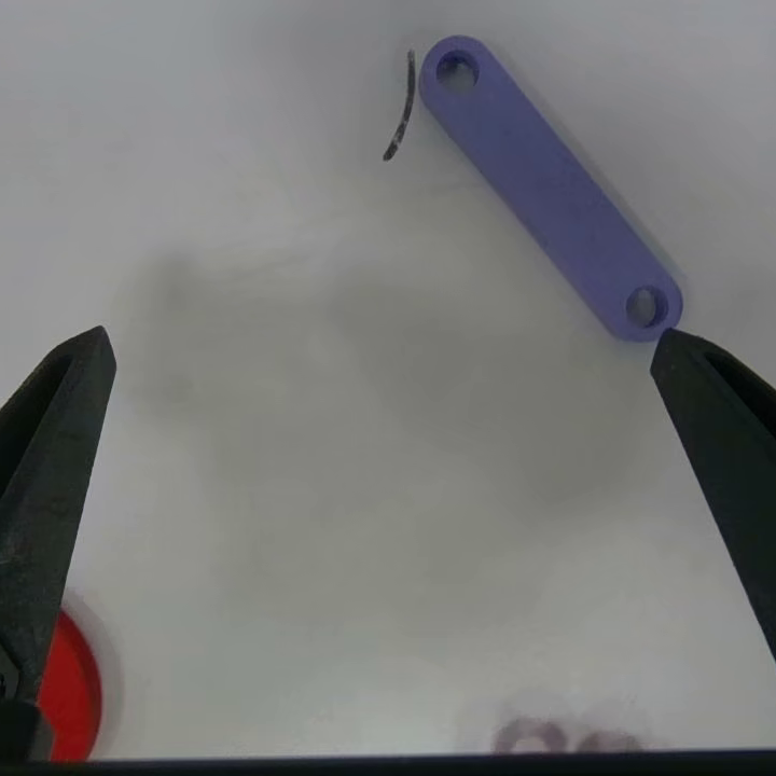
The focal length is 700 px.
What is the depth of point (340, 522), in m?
0.178
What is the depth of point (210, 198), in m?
0.174
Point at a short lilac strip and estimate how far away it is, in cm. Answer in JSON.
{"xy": [549, 189], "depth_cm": 16.1}
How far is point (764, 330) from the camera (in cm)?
17.3
